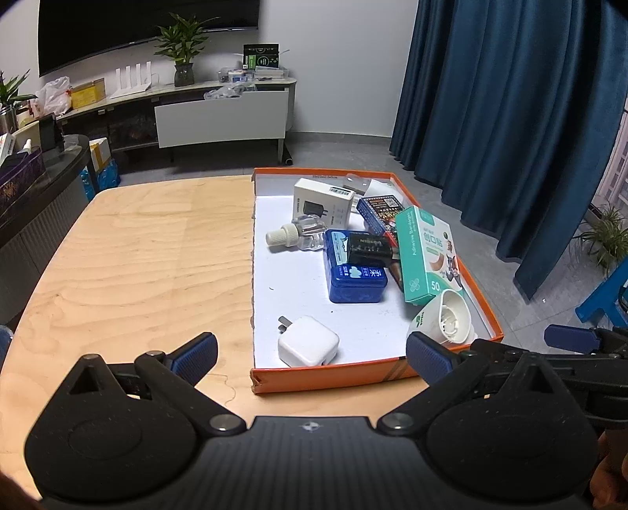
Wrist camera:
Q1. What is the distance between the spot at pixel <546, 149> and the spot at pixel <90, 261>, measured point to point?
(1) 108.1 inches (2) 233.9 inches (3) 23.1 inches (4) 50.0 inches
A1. (4)

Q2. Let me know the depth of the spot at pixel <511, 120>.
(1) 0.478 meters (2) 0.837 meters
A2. (2)

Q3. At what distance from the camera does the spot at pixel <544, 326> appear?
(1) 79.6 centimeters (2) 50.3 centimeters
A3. (1)

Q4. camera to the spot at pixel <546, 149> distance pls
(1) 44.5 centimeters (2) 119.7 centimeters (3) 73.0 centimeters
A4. (3)

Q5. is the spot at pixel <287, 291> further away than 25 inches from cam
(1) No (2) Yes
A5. (1)

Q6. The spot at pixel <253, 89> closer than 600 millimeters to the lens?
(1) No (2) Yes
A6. (1)

